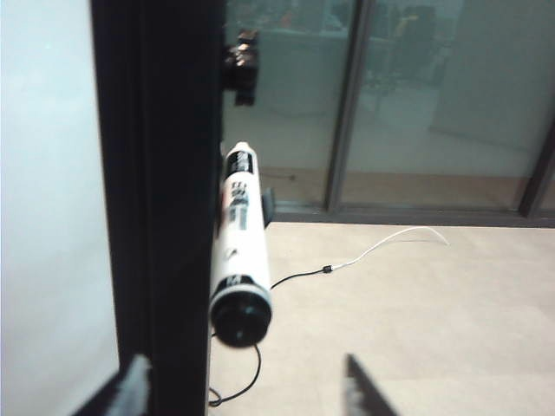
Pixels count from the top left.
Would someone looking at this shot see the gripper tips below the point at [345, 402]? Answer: No.
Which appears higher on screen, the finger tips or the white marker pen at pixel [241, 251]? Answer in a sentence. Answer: In the image, the white marker pen at pixel [241, 251] appears higher than the finger tips.
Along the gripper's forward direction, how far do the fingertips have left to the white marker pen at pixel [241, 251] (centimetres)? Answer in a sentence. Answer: Only counting the approach direction, the white marker pen at pixel [241, 251] is forward of the fingertip plane by 2.5 cm.
